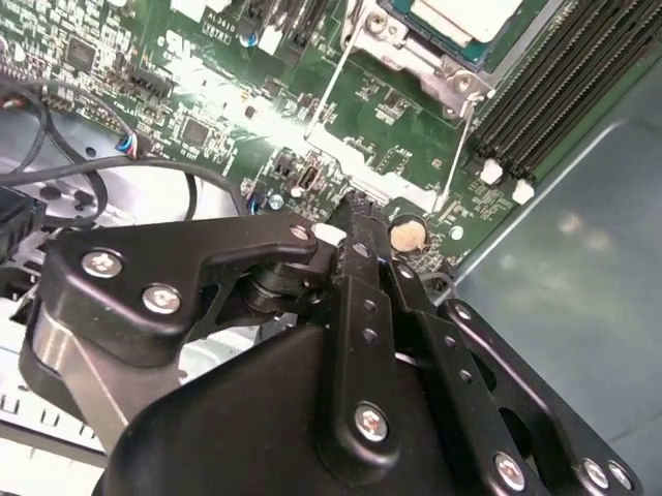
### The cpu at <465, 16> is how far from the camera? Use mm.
163 millimetres.

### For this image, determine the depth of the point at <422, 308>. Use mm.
111 millimetres.

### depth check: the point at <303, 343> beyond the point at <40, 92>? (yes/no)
No.

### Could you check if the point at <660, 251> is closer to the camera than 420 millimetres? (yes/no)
Yes.

